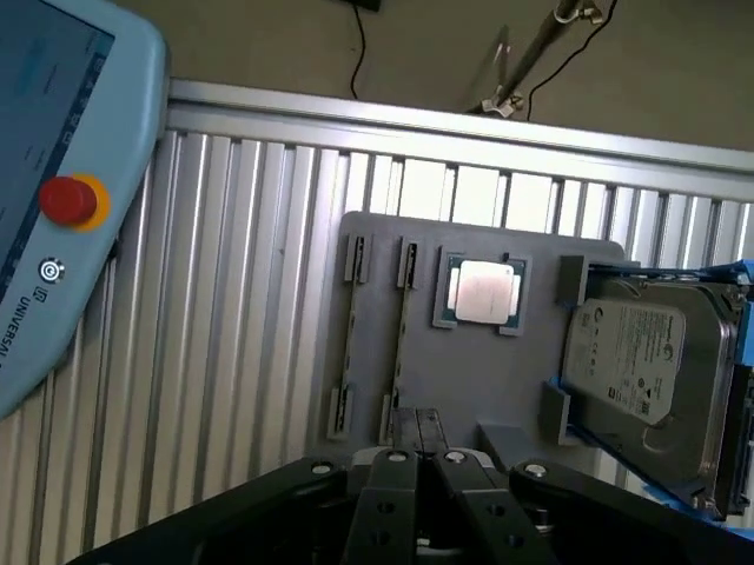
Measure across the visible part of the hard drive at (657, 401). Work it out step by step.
Real size ≈ 10.9 cm
Endpoints: (657, 271), (657, 485)
Size in pixels = 485 − 271 = 214 px
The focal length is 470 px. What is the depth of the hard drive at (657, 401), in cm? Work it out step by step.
Depth = focal length × real size ÷ size in pixels = 470 × 10.9 ÷ 214 = 23.9 cm
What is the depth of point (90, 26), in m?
0.291
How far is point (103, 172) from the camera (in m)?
0.295
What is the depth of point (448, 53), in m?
1.143
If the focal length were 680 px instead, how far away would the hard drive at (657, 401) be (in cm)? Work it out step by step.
Depth = focal length × real size ÷ size in pixels = 680 × 10.9 ÷ 214 = 34.6 cm
